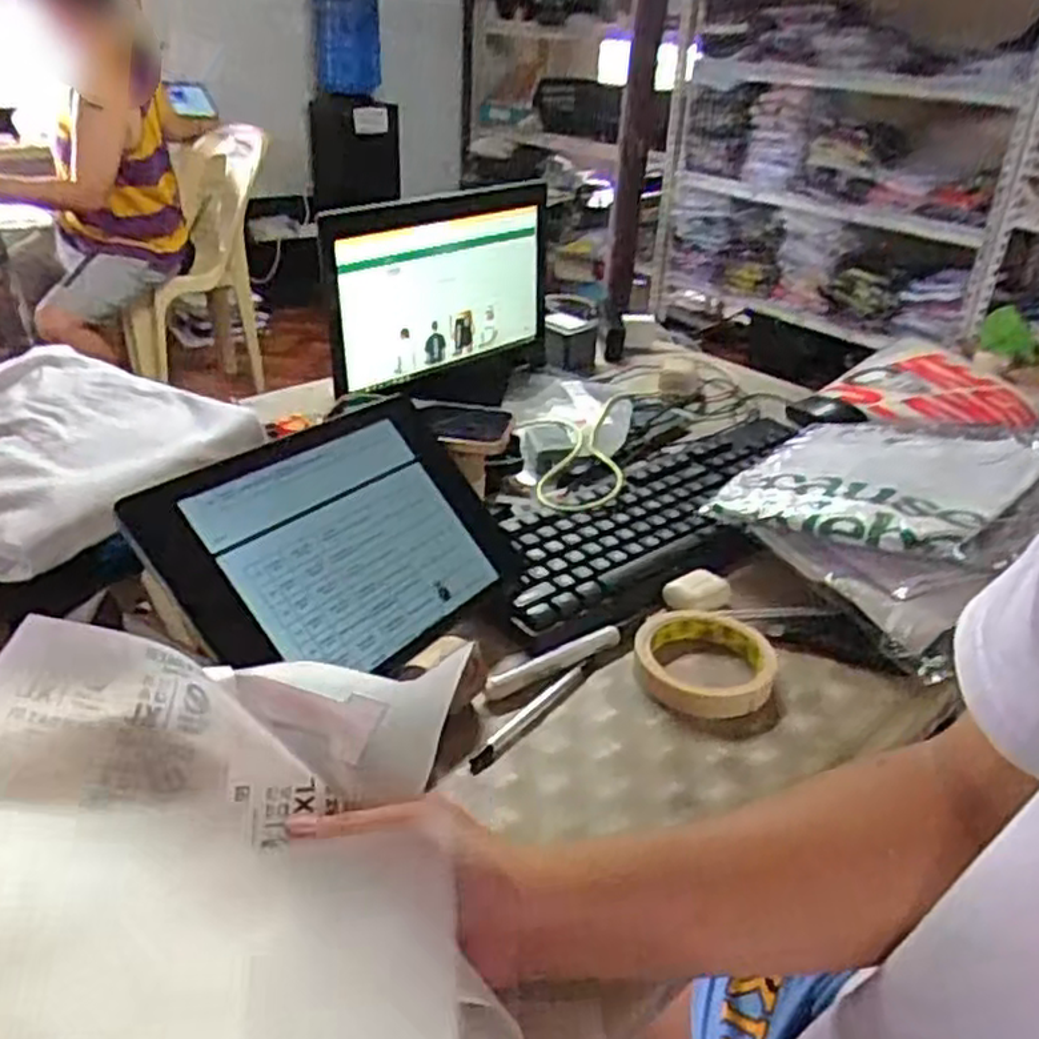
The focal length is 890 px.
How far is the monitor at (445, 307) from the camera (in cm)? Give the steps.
Edges: (325, 293), (545, 293)
Physical size ≈ 23.3 cm
Size in the image = 545 - 325 = 220 px
Distance = focal length · physical size / size in the image = 890 · 23.3 / 220 = 94.3 cm
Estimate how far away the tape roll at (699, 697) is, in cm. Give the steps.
Edges: (635, 665), (778, 665)
Physical size ≈ 10.0 cm
Size in the image = 778 - 635 = 143 px
Distance = focal length · physical size / size in the image = 890 · 10.0 / 143 = 62.2 cm
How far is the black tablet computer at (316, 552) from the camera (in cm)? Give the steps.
Edges: (184, 615), (481, 500)
Physical size ≈ 20.6 cm
Size in the image = √((481 - 184)² + (615 - 500)²) = 318 px
Distance = focal length · physical size / size in the image = 890 · 20.6 / 318 = 57.7 cm
